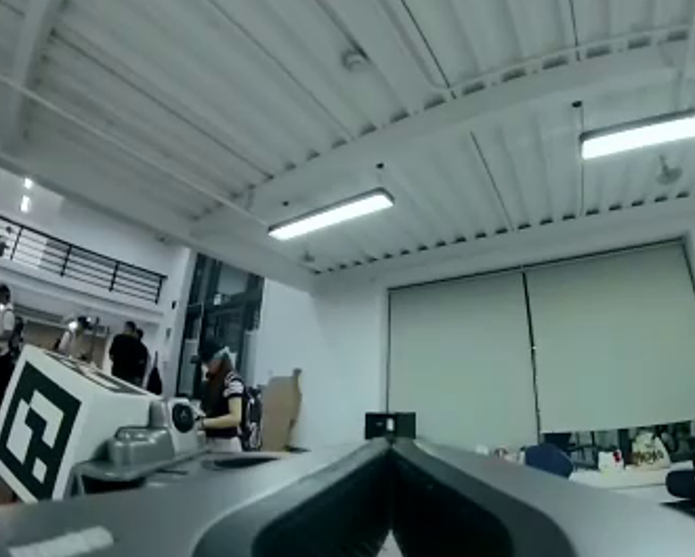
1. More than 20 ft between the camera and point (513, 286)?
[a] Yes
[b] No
[b]
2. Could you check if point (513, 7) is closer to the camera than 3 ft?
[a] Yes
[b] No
[b]
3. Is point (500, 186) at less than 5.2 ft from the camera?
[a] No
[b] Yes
[a]
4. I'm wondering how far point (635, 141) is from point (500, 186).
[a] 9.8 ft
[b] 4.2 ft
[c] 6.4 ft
[b]
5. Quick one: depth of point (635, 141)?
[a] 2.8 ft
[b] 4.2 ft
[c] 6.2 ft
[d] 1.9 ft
[b]
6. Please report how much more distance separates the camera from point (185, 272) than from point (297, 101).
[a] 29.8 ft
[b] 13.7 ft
[b]
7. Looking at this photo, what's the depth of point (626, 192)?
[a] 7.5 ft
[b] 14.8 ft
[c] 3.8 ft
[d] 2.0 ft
[a]
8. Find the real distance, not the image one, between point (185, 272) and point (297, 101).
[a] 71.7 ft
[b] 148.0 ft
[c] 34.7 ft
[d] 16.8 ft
[d]
